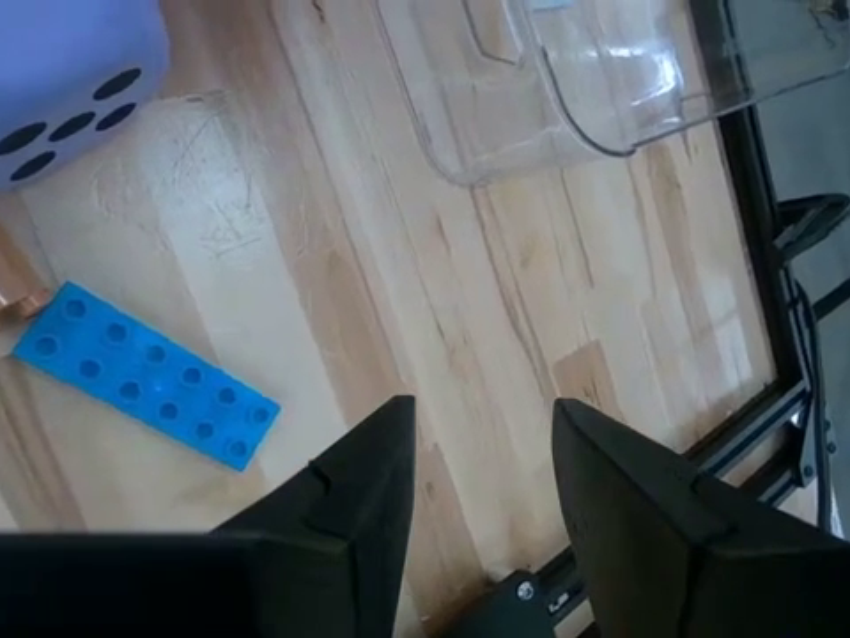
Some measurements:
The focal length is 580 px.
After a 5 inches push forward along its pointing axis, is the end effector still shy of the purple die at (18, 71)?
No
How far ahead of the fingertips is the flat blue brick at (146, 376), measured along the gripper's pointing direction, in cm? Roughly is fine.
11 centimeters
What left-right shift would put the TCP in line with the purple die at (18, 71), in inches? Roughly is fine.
5 inches to the left
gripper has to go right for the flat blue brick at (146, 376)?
No
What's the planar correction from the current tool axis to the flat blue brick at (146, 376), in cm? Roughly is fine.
12 centimeters to the left and 4 centimeters down
